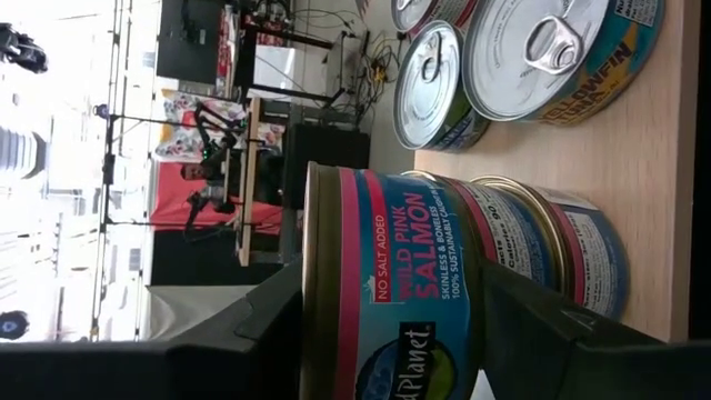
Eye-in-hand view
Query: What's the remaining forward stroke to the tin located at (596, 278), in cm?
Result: Something like 2.3 centimetres.
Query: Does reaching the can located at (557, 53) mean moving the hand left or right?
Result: I'd say right.
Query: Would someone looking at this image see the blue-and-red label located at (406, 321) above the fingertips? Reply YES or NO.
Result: NO.
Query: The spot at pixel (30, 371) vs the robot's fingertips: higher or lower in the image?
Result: In the image, the spot at pixel (30, 371) appears lower than the robot's fingertips.
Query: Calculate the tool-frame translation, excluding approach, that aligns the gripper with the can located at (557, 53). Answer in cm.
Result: You'd move 7.4 centimetres to the right and 6.3 centimetres up.
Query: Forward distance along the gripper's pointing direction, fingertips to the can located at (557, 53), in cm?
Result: The can located at (557, 53) is 6.8 centimetres ahead.
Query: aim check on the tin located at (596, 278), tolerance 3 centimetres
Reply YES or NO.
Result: NO
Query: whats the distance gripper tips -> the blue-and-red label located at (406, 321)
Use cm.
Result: Something like 2.9 centimetres.
